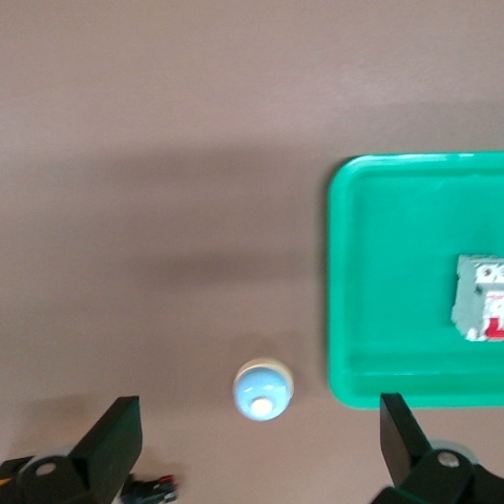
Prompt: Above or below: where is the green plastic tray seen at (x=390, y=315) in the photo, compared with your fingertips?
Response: above

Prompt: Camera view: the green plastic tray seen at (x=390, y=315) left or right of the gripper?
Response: right

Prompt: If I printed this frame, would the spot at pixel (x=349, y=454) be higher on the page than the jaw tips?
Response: no

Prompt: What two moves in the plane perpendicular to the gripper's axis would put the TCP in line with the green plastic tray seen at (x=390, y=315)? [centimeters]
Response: 12.2 to the right and 3.6 down

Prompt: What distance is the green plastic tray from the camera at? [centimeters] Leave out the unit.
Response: 42.9

